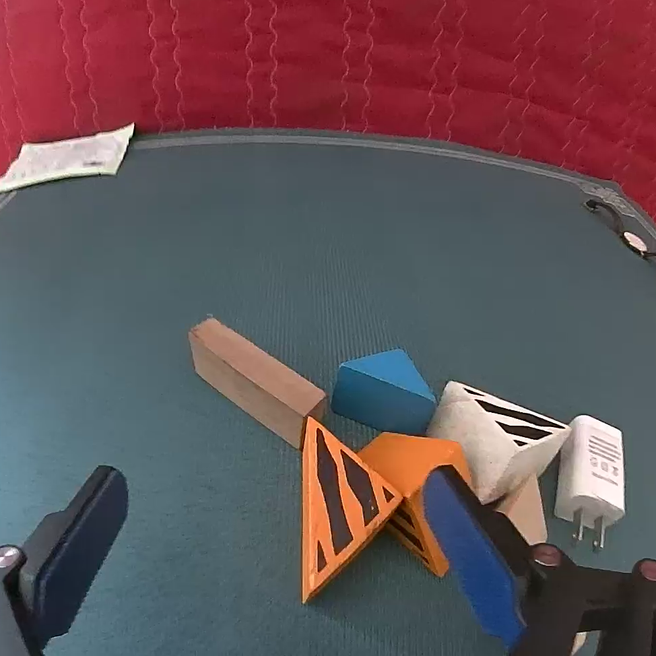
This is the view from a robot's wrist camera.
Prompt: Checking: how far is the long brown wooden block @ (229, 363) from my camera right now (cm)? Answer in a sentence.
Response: From where the picture was taken, the long brown wooden block @ (229, 363) is about 15.8 cm away.

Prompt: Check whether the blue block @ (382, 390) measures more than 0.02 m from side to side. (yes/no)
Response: Yes

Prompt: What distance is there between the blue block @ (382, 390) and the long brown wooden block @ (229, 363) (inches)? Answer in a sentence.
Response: The segment joining the blue block @ (382, 390) and the long brown wooden block @ (229, 363) has a length of 2.3 in.

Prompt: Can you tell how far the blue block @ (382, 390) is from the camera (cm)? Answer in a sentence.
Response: The camera is separated from the blue block @ (382, 390) by 15.5 cm.

